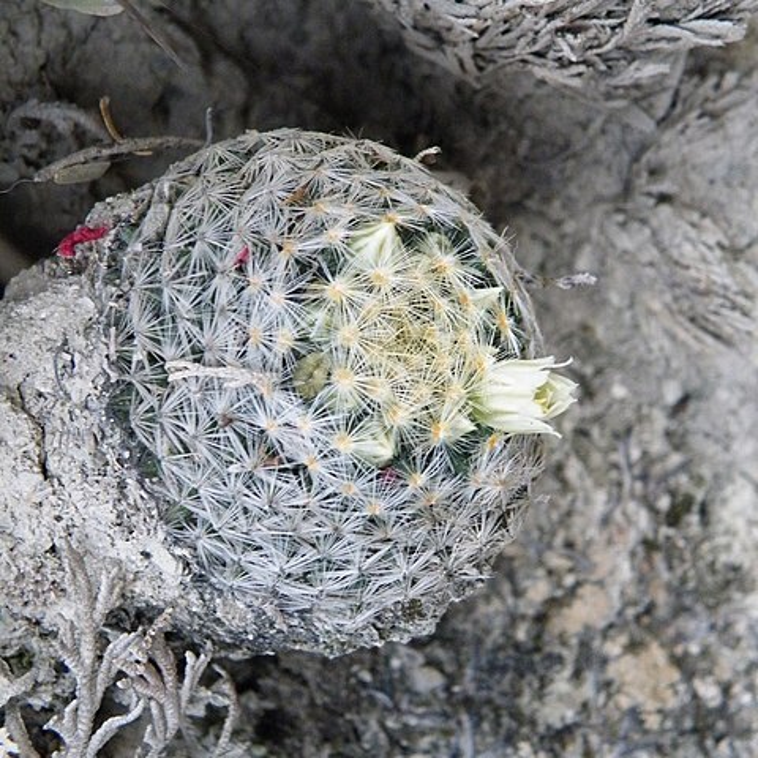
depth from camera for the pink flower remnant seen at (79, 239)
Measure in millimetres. Roughly 234 millimetres.
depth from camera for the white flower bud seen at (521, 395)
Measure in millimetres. Roughly 209 millimetres.
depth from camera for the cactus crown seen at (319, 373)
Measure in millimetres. Roughly 208 millimetres.
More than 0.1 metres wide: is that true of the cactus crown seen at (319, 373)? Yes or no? No.
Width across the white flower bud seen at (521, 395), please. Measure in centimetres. Roughly 0.9 centimetres.
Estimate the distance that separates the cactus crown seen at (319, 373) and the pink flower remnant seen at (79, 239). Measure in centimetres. Roughly 4.6 centimetres.
